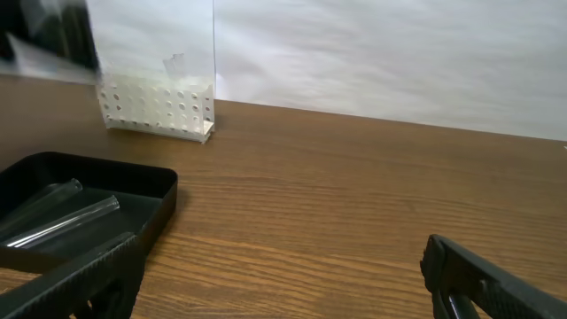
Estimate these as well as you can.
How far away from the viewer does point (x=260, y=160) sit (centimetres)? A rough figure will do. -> About 46 centimetres.
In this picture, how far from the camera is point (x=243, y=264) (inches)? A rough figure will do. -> About 12 inches.
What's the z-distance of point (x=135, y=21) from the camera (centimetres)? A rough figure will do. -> About 57 centimetres.
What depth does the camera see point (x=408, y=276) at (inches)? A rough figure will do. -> About 12 inches.
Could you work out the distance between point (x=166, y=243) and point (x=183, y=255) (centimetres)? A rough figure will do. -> About 3 centimetres.
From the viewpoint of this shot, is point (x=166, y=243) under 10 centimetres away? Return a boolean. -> False
